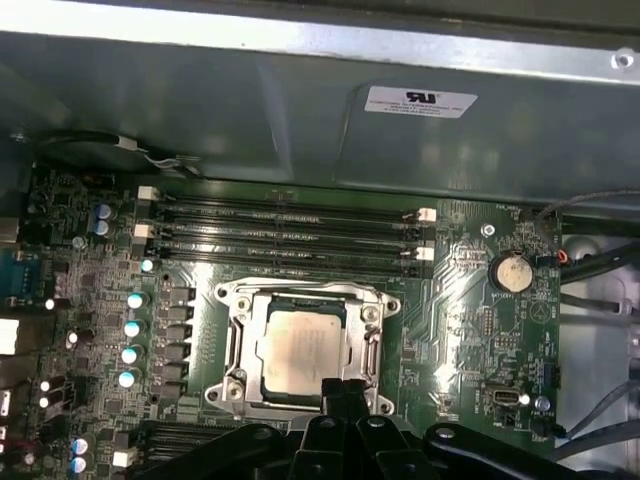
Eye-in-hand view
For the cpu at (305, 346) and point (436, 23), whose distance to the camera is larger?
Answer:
The cpu at (305, 346) is further.
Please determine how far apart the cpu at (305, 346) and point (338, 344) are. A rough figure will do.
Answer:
That's roughly 17 mm.
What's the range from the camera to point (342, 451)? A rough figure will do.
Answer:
Depth: 94 mm.
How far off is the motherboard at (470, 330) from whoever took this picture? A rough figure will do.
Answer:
Somewhere near 221 mm.
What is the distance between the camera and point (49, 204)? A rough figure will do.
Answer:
220 mm, roughly.
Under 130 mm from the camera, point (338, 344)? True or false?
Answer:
False.
